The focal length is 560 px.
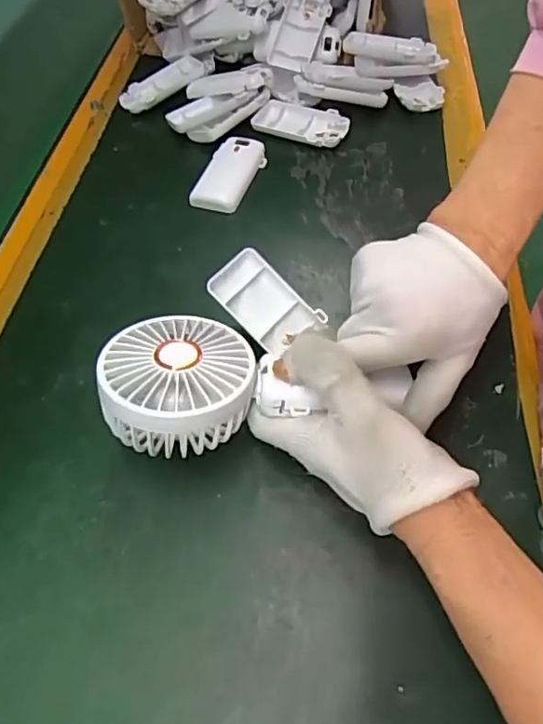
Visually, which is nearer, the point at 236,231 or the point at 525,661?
the point at 525,661

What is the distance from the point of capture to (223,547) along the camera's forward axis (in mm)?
343

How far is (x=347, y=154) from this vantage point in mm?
508

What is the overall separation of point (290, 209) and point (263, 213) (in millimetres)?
24

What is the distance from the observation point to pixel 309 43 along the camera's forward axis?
53.5 centimetres

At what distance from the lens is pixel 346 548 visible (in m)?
0.336

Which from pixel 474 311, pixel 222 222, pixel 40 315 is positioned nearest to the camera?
pixel 474 311

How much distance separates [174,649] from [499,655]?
0.160 metres

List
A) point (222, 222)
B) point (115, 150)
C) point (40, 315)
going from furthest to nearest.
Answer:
point (115, 150), point (222, 222), point (40, 315)

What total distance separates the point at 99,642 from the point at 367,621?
0.140 m

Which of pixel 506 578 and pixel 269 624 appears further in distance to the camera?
pixel 269 624

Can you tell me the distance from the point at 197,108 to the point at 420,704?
1.672 ft

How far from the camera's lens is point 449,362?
12.76 inches

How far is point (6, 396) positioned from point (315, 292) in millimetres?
231

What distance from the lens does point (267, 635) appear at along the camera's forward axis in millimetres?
319

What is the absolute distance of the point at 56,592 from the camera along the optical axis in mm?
335

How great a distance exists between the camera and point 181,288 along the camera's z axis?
0.443 m

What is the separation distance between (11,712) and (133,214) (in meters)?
0.354

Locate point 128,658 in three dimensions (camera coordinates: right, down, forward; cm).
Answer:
(-7.3, 14.7, 31.9)

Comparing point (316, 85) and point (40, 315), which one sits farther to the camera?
point (316, 85)

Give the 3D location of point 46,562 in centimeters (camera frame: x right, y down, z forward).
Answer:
(-12.7, 10.9, 34.4)

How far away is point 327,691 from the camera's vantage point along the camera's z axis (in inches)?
12.01

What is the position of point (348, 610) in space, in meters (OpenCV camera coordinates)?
(0.042, 0.128, 0.322)
